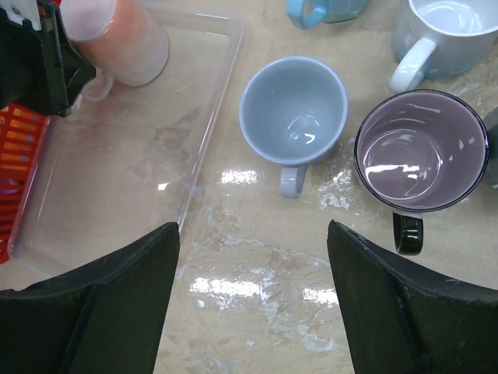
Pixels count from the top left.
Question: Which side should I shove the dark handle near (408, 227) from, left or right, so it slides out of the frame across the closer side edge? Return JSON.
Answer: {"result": "left"}

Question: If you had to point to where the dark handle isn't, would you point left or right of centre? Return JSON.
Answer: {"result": "left"}

